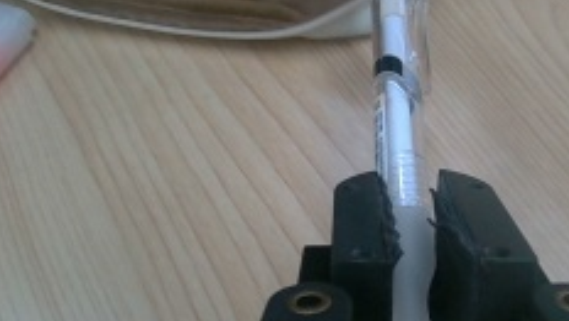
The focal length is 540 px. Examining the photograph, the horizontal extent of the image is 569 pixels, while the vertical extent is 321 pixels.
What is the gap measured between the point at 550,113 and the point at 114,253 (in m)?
0.15

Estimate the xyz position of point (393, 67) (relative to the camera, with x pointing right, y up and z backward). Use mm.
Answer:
(23, 20, -113)

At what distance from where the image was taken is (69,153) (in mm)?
208

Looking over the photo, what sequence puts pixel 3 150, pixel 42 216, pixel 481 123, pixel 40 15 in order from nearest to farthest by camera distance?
pixel 481 123, pixel 42 216, pixel 3 150, pixel 40 15

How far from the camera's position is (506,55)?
0.19 meters

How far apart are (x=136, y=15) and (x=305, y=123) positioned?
0.09m

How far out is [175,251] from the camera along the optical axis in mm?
175

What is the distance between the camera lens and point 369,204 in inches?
3.28

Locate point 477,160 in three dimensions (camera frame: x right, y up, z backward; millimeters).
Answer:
(62, 0, -166)

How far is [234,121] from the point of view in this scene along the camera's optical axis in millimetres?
198

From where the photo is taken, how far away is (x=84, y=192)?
197 mm

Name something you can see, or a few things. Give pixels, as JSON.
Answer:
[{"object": "clear pen", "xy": [398, 123]}]

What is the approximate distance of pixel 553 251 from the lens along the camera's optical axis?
0.14 metres

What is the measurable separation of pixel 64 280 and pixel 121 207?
2.9 centimetres

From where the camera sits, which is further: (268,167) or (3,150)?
(3,150)

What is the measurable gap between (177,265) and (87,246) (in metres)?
0.03

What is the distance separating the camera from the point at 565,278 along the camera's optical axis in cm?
13.9

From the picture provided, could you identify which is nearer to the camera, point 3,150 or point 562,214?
point 562,214
